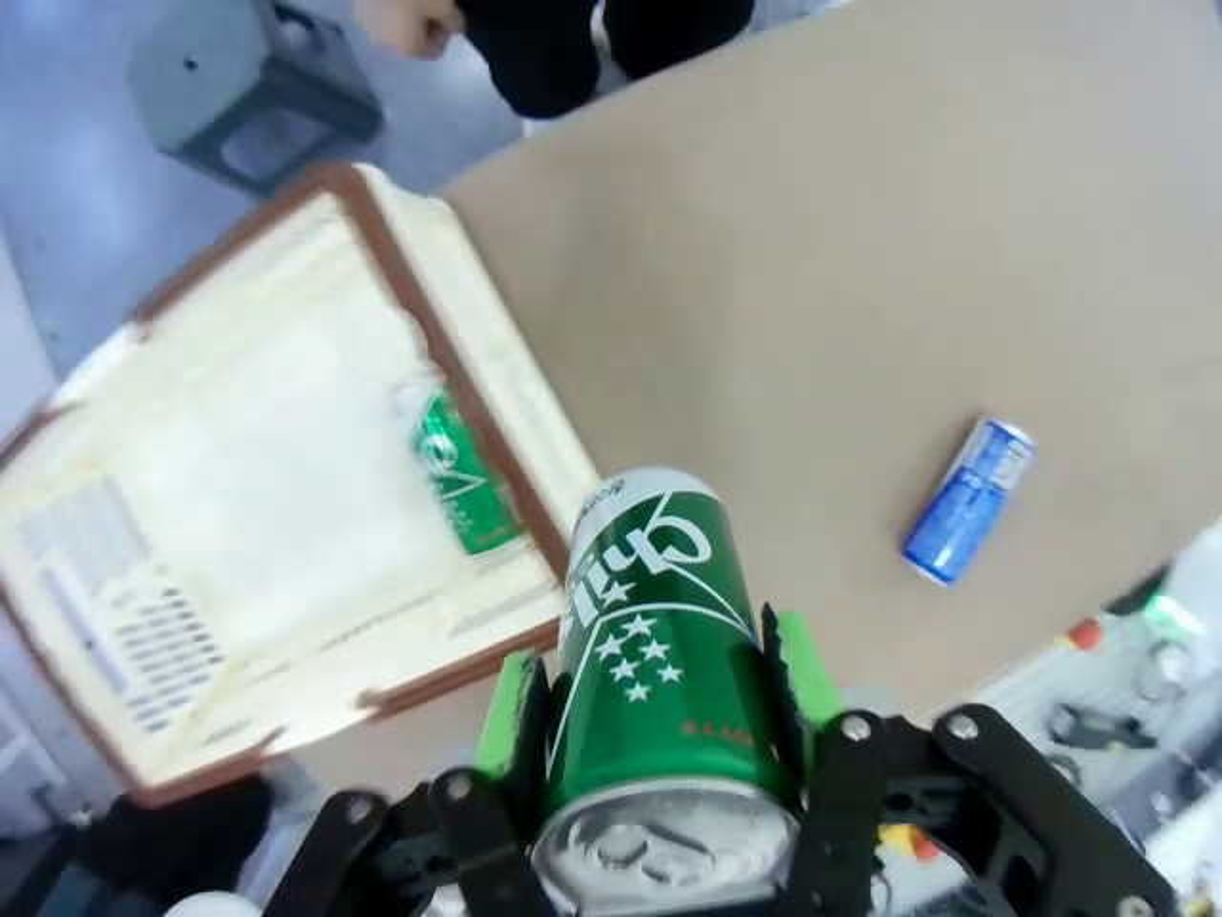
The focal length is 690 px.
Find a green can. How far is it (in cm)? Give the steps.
Location: (472, 497)
Opposite edges: (415, 381), (497, 545)
Size in pixels = sqrt((497 - 415)**2 + (545 - 381)**2) = 183 px
Actual size ~ 13.0 cm
Depth = focal length * actual size / size in pixels = 690 * 13.0 / 183 = 49.0 cm
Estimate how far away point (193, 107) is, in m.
0.808
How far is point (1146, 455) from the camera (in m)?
0.534
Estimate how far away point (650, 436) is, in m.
0.517
